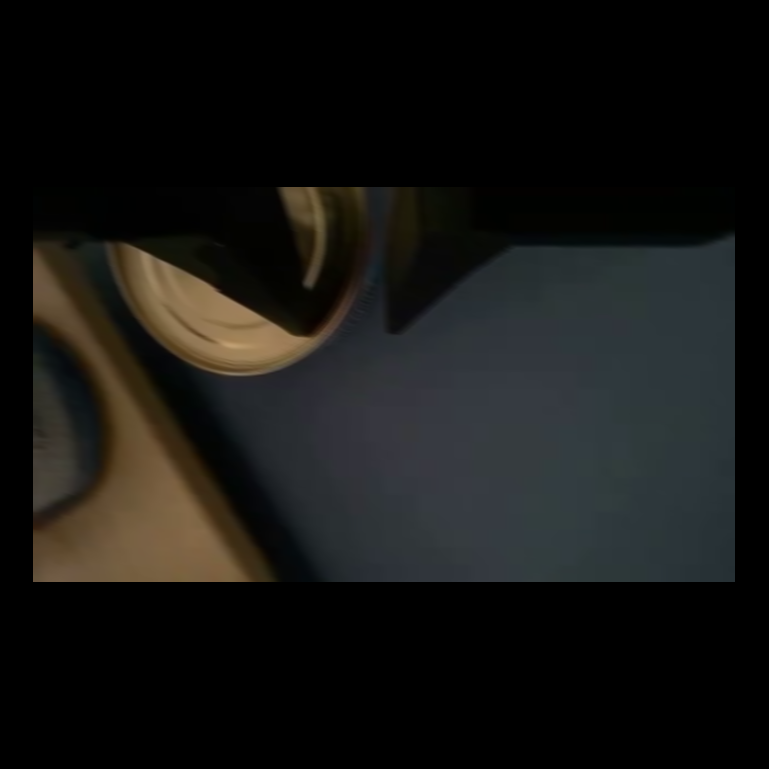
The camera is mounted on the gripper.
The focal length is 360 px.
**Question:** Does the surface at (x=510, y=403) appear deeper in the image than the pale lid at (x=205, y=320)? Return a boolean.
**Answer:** True

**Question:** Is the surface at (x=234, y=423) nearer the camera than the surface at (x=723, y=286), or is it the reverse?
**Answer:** surface at (x=723, y=286)

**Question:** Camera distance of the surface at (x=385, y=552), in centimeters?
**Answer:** 15.4

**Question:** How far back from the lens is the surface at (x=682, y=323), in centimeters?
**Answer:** 12.0

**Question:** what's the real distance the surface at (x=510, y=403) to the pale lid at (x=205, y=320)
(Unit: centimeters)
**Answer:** 10.9

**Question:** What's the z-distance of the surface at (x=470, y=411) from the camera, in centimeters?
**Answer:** 13.8

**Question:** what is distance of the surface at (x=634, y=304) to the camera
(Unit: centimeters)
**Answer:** 12.2

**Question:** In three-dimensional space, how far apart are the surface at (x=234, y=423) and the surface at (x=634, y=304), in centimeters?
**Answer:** 16.5

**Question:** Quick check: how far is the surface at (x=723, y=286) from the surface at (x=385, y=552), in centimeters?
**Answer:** 15.8

